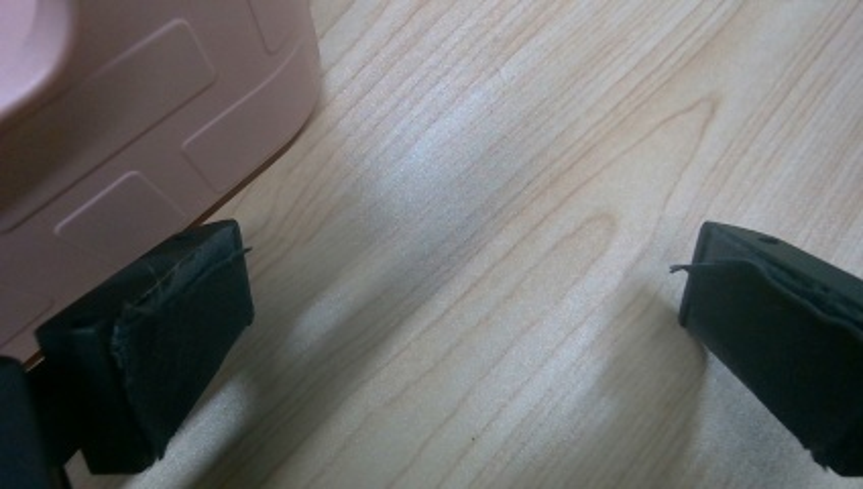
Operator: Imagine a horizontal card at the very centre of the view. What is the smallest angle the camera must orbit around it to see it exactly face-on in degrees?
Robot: 23 degrees
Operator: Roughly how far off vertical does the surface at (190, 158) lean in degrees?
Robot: 4 degrees
